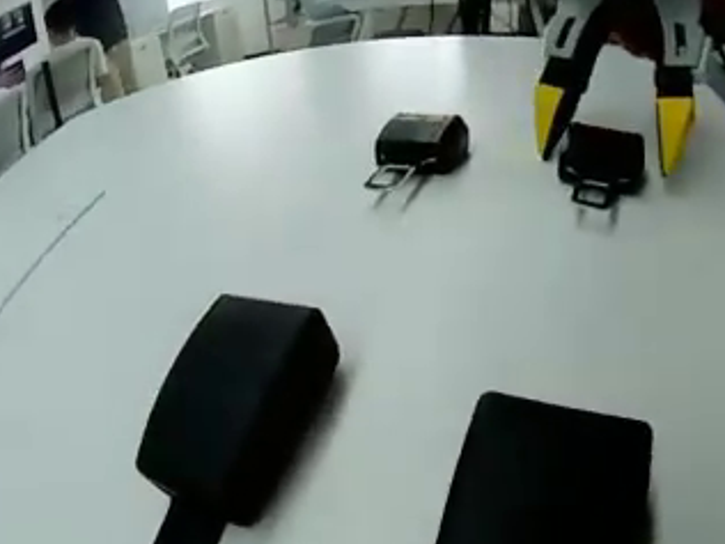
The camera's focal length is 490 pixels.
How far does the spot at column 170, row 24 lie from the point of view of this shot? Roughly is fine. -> 3.60 metres
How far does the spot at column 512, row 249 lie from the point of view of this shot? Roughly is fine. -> 0.22 metres
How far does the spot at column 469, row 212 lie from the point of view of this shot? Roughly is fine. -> 0.24 metres
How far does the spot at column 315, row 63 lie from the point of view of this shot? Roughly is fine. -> 0.60 metres
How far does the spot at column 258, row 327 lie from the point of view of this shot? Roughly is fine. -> 0.16 metres
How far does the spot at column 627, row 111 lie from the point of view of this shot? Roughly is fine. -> 0.34 metres
